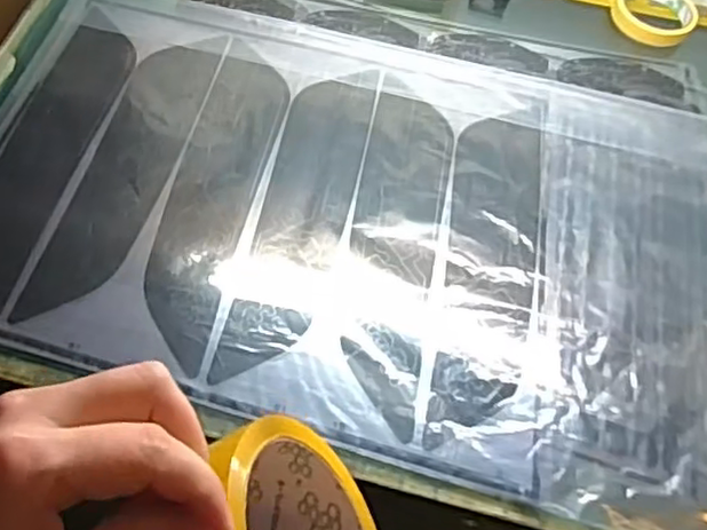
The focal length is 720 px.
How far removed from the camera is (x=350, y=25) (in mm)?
818

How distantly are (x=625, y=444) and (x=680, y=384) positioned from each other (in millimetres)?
80

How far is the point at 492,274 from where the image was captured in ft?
2.237

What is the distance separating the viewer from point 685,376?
2.214ft

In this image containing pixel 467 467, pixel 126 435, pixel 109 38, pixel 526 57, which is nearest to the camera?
pixel 126 435

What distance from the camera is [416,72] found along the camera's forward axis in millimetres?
791

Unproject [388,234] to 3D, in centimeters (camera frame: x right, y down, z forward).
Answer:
(3.0, -3.1, 68.4)

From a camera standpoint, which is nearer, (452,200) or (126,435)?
(126,435)

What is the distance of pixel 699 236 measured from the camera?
29.56 inches

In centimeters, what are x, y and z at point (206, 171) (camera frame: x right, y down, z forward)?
(-14.4, -9.1, 68.4)

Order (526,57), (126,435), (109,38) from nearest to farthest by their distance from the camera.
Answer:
(126,435)
(109,38)
(526,57)

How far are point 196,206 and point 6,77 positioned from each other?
0.891 ft

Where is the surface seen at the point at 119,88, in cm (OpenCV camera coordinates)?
(-24.8, -18.5, 71.9)

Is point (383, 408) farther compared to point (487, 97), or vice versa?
point (487, 97)

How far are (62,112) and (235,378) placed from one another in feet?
1.089

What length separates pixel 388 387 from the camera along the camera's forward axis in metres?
0.620

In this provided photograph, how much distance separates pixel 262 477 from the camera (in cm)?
33.4

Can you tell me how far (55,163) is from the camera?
665 mm

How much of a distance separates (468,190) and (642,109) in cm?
24.0

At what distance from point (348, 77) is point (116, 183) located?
0.920 ft

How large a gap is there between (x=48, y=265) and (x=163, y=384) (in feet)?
1.391

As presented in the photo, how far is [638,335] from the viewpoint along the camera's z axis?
26.95 inches

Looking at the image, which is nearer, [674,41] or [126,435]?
[126,435]
